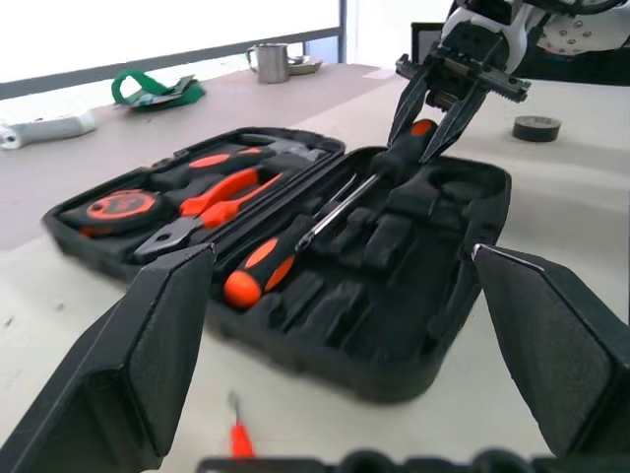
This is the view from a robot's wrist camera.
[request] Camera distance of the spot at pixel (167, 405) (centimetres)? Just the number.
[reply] 7.1
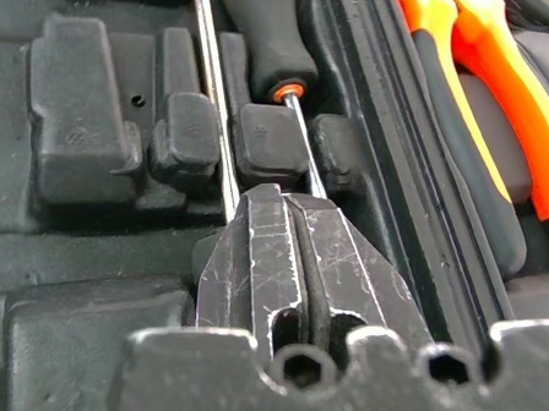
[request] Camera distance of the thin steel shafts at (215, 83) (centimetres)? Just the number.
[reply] 12.9
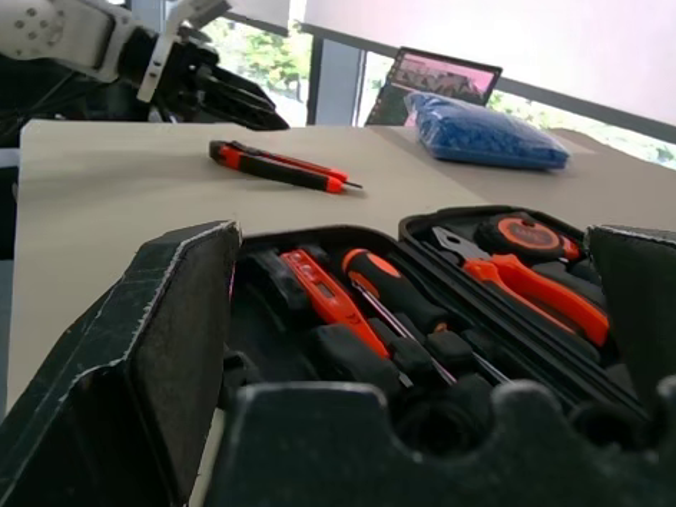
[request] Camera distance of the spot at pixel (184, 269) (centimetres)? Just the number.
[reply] 7.4
